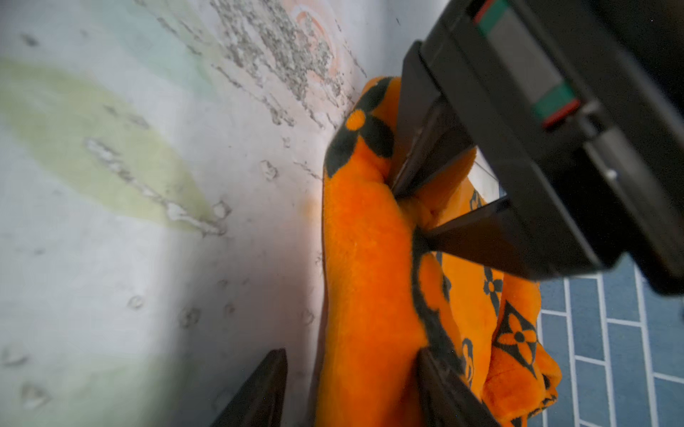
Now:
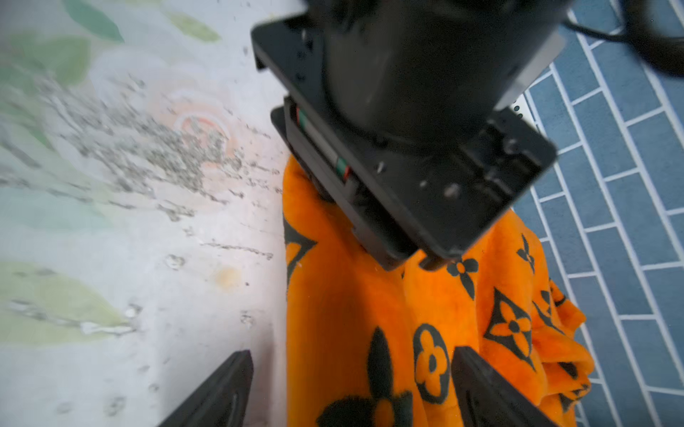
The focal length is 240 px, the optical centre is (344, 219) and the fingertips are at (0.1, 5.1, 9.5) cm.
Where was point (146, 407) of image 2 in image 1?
[219, 328]
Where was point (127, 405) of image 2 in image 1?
[200, 319]
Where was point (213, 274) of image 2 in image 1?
[300, 201]
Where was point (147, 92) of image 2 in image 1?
out of view
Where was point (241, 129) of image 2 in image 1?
[345, 52]
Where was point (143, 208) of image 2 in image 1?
[249, 93]
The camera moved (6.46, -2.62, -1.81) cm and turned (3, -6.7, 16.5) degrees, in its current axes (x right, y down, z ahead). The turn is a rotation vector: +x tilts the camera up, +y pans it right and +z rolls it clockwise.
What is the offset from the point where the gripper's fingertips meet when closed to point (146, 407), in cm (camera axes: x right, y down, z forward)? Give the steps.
Same point in image 1: (219, 328)
Lens distortion: small
Corrected for the turn = (219, 328) rotated by (-3, 6.7, -16.5) degrees = (286, 365)
Disparity in x = 286 - 146 = 140 px
Pixels from centre = 286 - 344 = -58 px
Depth = (focal length × move right - pixels from centre × move ahead) / disparity = (240 × 6.46 - (-58) × (-1.81)) / 140 = (1550.4 - 104.98) / 140 = 1445.42 / 140 = 10.3 cm
Right of the camera ≈ -8.5 cm
Down from the camera ≈ 7.5 cm
From the fingertips = (right, down, depth) - fingertips = (-8.5, 7.5, 10.3) - (0.1, 5.1, 9.5) = (-8.6, 2.4, 0.8) cm
Between the fingers? no
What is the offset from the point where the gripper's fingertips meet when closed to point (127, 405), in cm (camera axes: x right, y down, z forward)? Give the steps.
Same point in image 1: (200, 319)
Lens distortion: small
Corrected for the turn = (200, 319) rotated by (-3, 6.7, -16.5) degrees = (266, 360)
Disparity in x = 266 - 127 = 139 px
Pixels from centre = 266 - 344 = -78 px
Depth = (focal length × move right - pixels from centre × move ahead) / disparity = (240 × 6.46 - (-78) × (-1.81)) / 139 = (1550.4 - 141.18) / 139 = 1409.22 / 139 = 10.1 cm
Right of the camera ≈ -9.2 cm
Down from the camera ≈ 7.3 cm
From the fingertips = (right, down, depth) - fingertips = (-9.2, 7.3, 10.1) - (0.1, 5.1, 9.5) = (-9.3, 2.2, 0.6) cm
Between the fingers? no
